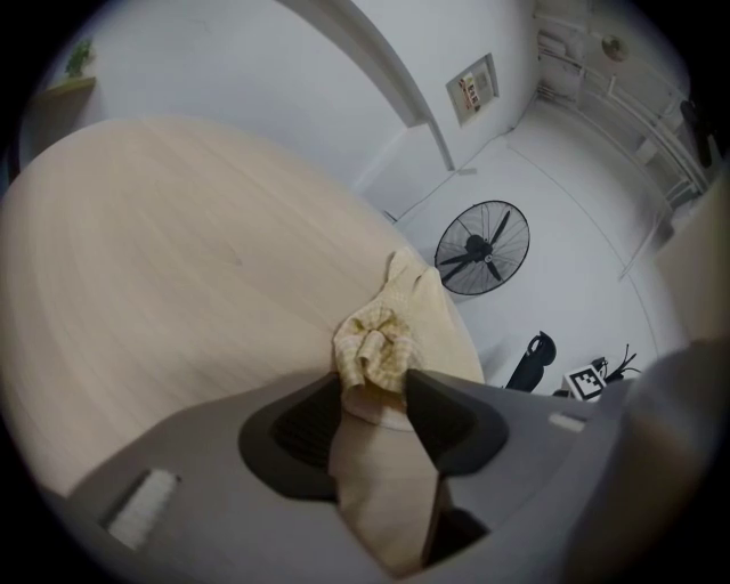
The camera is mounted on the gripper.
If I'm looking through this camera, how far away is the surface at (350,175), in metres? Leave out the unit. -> 1.124
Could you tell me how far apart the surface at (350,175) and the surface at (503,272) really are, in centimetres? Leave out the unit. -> 137.8
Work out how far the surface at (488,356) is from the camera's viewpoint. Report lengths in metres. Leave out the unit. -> 1.334
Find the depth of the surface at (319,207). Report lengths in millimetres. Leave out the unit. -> 298
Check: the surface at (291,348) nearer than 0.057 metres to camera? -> no
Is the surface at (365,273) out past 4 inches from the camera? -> yes
